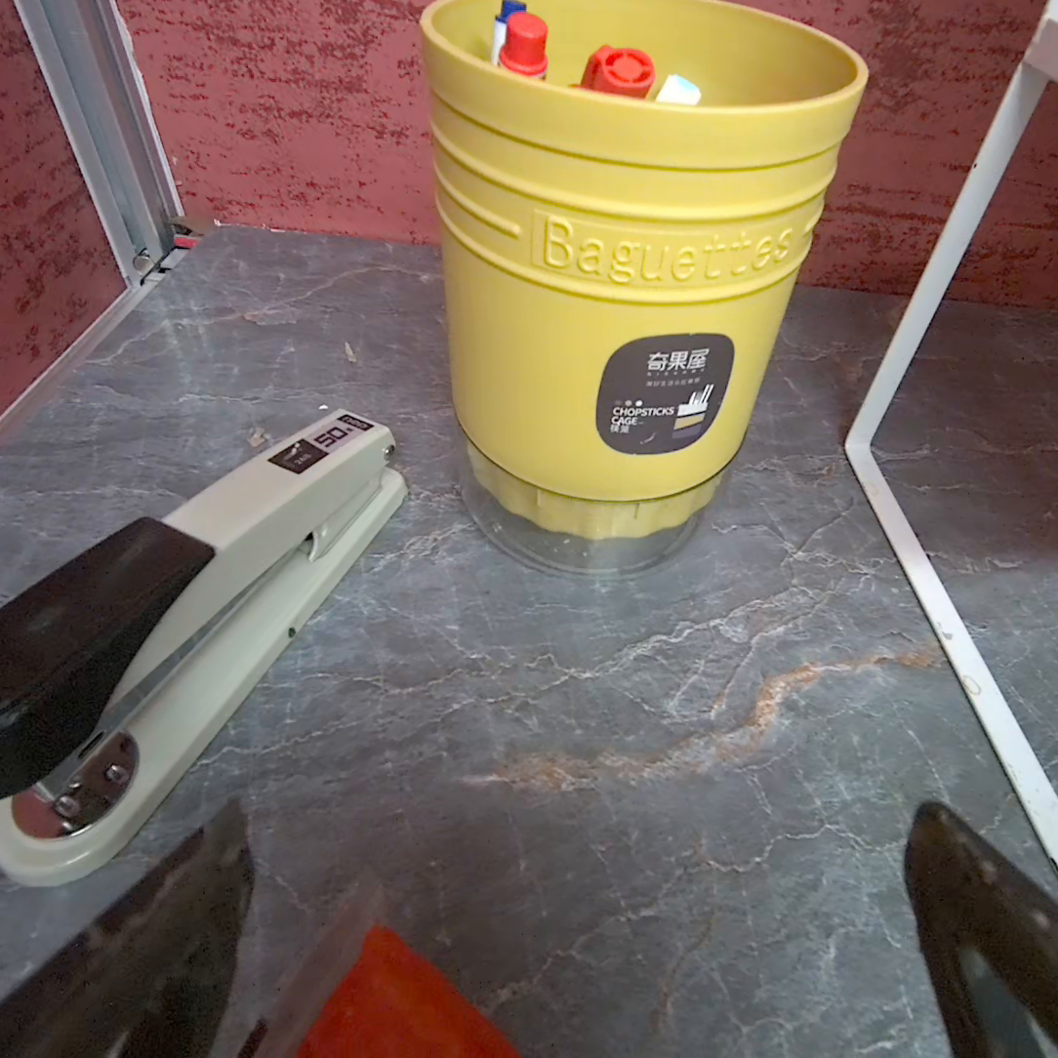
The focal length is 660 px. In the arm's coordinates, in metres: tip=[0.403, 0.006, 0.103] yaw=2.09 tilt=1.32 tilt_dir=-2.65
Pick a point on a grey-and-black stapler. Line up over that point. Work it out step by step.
Grey-and-black stapler: pixel (67, 710)
Spot straight below the gripper: (547, 1006)
Offset right in the picture ≈ -0.112 m
Offset up in the picture ≈ 0.041 m
Picture right, in the arm's axes = (cos(yaw), sin(yaw)) = (cos(2.09), sin(2.09)) = (-0.496, 0.868)
Picture up, in the arm's axes = (-sin(yaw), cos(yaw)) = (-0.868, -0.496)
Move = offset right × picture right + offset up × picture up = -0.112 × (-0.496, 0.868) + 0.041 × (-0.868, -0.496) = (0.020, -0.118) m
Target = tip + move = (0.403, 0.006) + (0.020, -0.118) = (0.423, -0.112) m
Length of the move = √(0.020² + (-0.118)²) = 0.120 m
Lined up to begin with (within 0.02 m)? 0.120 ≥ 0.02, so no
